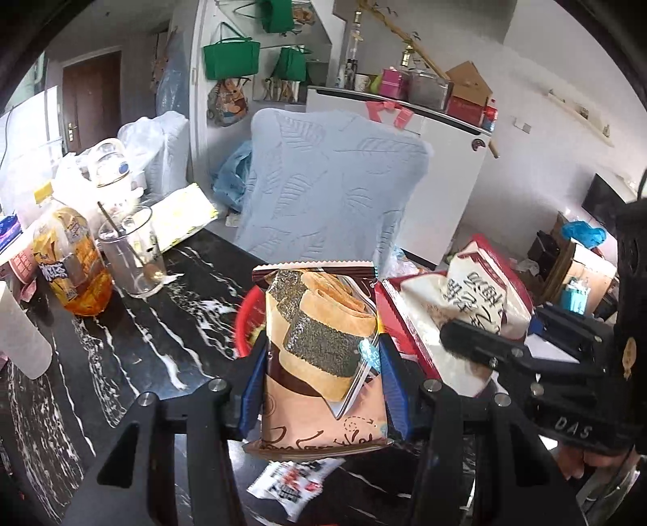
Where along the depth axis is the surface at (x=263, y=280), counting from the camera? 0.124 m
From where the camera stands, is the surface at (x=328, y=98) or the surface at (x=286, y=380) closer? the surface at (x=286, y=380)
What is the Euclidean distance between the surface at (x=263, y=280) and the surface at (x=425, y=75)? 1.440 m
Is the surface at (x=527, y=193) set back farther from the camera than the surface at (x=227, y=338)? yes
